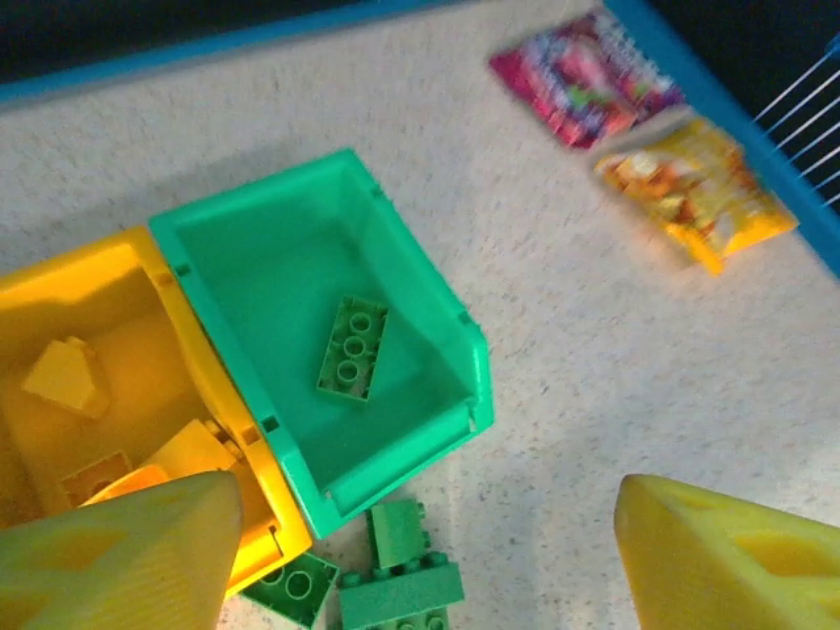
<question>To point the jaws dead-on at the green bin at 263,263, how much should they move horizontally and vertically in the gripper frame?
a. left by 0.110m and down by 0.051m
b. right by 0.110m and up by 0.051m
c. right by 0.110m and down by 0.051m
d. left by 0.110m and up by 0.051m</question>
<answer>a.</answer>
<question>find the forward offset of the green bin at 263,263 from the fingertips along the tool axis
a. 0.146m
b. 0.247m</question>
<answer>b.</answer>
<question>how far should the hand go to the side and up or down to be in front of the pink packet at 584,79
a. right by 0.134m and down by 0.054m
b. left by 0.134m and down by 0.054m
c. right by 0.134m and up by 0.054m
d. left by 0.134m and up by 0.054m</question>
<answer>c.</answer>
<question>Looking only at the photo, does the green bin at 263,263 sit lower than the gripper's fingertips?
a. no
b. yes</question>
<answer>a.</answer>
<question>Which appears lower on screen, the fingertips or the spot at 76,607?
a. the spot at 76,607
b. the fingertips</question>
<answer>a.</answer>
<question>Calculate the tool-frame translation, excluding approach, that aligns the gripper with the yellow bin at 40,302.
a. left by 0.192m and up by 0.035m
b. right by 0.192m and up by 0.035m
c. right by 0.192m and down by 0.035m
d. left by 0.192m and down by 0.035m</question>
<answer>d.</answer>
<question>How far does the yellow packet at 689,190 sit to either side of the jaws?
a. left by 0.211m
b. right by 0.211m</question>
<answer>b.</answer>
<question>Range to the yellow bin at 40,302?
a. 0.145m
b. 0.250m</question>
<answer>b.</answer>
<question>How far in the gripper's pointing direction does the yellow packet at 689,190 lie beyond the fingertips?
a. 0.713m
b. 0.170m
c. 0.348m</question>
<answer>c.</answer>
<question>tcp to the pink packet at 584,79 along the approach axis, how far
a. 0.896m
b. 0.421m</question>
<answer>b.</answer>
